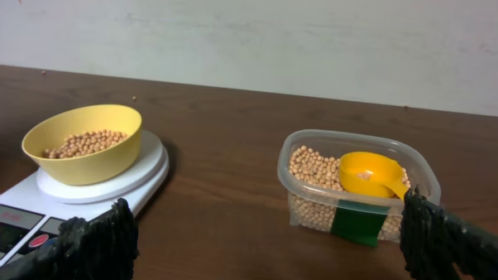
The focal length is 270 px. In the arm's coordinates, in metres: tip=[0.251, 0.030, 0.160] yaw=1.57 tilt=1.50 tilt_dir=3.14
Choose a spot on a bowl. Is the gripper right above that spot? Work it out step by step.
Bowl: pixel (83, 143)
Spot straight below the gripper: below the image
Offset right in the image ≈ -0.222 m
Offset up in the image ≈ 0.219 m
Image right, in the arm's axes = (cos(yaw), sin(yaw)) = (cos(1.57), sin(1.57)) = (0.001, 1.000)
Image up, in the arm's axes = (-sin(yaw), cos(yaw)) = (-1.000, 0.001)
Move = offset right * image right + offset up * image up = -0.222 * (0.001, 1.000) + 0.219 * (-1.000, 0.001) = (-0.219, -0.222) m
Target = tip + move = (0.251, 0.030) + (-0.219, -0.222) = (0.032, -0.192) m
Distance to move = sqrt((-0.219)^2 + (-0.222)^2) = 0.312 m
Lined up (within 0.02 m)? 0.312 >= 0.02, so no
